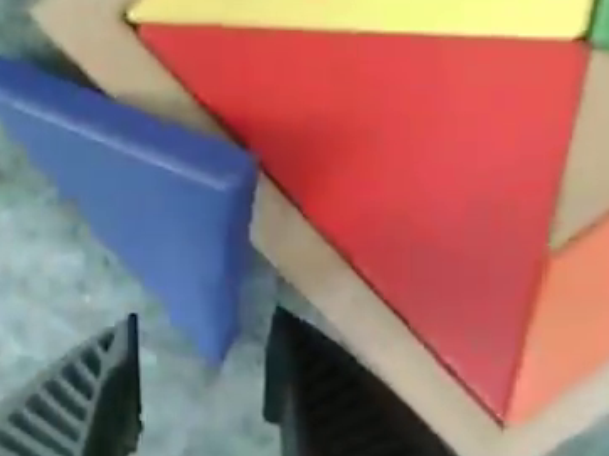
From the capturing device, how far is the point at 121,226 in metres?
0.120

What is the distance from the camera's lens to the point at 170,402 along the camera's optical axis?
146mm

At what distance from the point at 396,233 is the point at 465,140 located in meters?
0.018

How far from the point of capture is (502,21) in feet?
0.392

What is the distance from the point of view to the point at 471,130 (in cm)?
12.6

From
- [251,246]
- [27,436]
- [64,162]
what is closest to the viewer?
[27,436]

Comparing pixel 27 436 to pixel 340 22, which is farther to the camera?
pixel 340 22

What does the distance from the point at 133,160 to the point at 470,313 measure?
65 millimetres

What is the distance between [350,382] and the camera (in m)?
0.111

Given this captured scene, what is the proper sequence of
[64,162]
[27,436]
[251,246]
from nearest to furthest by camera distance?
[27,436] < [64,162] < [251,246]

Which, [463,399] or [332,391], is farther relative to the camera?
[463,399]

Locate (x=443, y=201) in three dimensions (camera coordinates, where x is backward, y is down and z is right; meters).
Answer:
(-0.130, -0.004, 0.023)

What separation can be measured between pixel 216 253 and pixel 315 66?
0.107 feet

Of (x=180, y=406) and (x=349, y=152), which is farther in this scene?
(x=180, y=406)

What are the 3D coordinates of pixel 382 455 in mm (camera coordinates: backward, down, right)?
(-97, 29, 10)

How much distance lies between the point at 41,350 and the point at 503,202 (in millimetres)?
87

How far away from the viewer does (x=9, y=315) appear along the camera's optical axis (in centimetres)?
13.6

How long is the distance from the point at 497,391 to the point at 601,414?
21mm

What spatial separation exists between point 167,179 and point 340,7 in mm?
37

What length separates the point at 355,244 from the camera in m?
0.130

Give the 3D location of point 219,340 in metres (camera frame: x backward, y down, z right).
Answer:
(-0.132, 0.020, -0.015)

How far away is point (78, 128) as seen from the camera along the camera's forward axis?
11.0cm

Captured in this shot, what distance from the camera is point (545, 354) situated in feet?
0.464
